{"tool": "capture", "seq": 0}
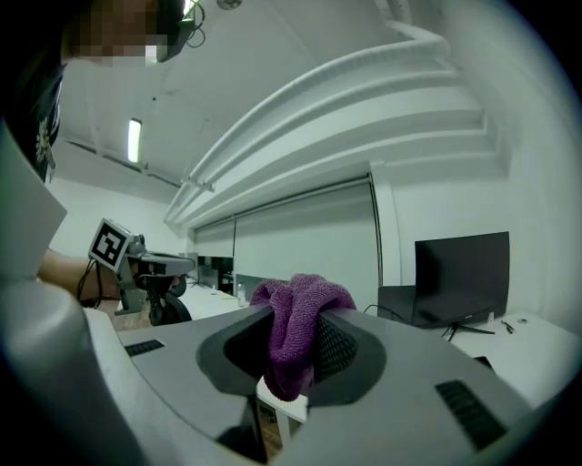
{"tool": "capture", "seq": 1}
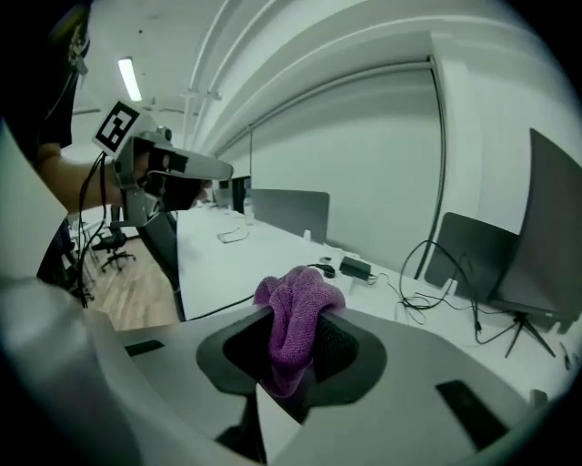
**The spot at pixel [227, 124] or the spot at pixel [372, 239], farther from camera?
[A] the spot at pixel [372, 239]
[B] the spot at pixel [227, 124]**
[B]

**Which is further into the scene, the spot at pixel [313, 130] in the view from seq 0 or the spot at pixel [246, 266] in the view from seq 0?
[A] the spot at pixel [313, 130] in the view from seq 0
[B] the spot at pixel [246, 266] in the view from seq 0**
[B]

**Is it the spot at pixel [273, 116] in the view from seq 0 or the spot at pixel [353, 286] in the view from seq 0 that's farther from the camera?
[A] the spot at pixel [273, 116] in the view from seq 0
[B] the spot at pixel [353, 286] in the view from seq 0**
[A]

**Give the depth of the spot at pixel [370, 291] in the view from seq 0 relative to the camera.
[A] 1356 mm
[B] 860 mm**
[B]

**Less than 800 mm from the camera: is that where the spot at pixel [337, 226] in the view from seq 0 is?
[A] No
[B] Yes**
[A]

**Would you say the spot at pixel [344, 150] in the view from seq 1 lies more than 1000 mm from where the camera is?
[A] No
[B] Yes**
[A]

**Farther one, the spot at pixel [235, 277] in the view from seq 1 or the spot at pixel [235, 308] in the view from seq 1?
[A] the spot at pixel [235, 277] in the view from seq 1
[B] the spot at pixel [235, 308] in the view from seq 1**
[A]

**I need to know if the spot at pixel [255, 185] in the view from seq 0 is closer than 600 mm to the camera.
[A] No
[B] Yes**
[A]

